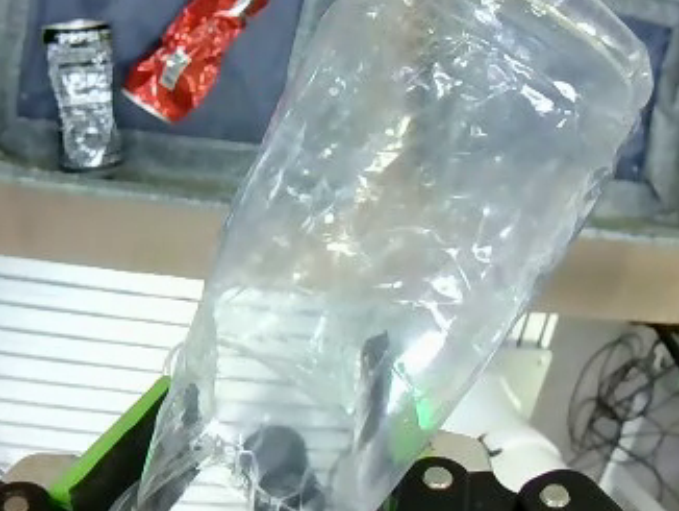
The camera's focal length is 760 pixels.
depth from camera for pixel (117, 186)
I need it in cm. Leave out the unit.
51.5
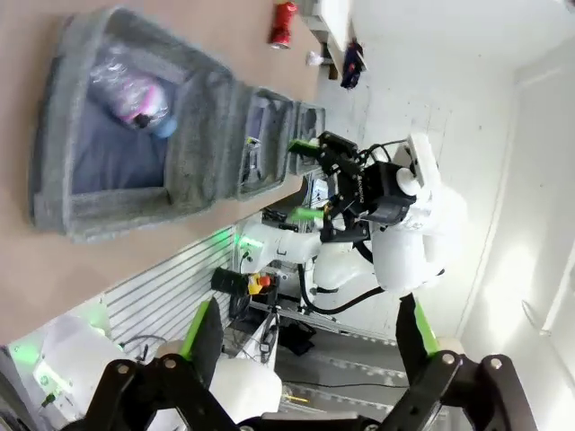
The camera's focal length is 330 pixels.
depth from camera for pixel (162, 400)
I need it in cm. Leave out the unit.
9.2
